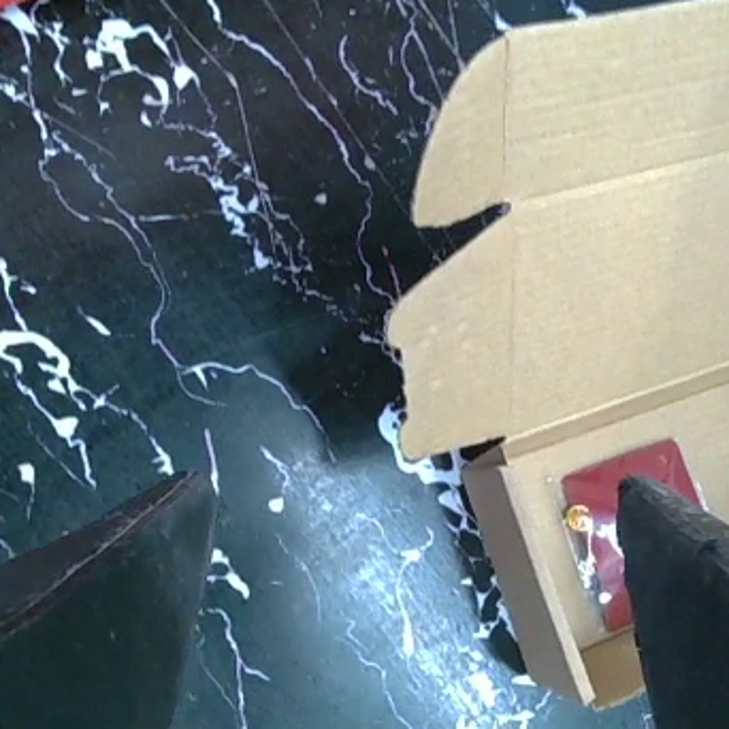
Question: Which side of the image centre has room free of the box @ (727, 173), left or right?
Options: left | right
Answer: left

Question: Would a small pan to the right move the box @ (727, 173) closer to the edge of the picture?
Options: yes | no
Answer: no

